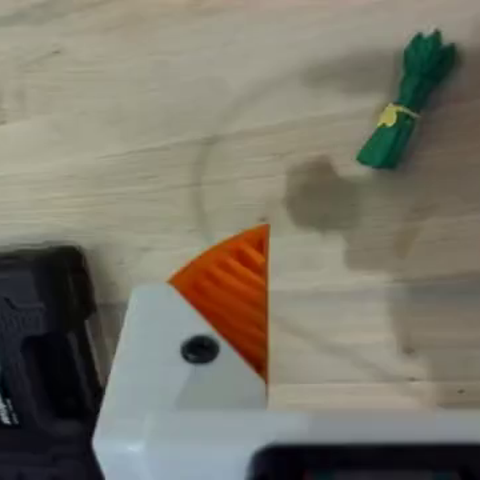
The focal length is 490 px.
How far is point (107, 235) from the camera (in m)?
0.464
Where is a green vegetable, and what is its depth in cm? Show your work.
Position in the image: (430, 55)
Endpoints: (375, 166), (440, 35)
Span in the image = sqrt((440 - 375)**2 + (166 - 35)**2) = 146 px
Actual span ~ 10.3 cm
Depth = focal length * actual span / span in the image = 490 * 10.3 / 146 = 34.6 cm
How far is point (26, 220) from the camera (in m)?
0.485
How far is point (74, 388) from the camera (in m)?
0.448
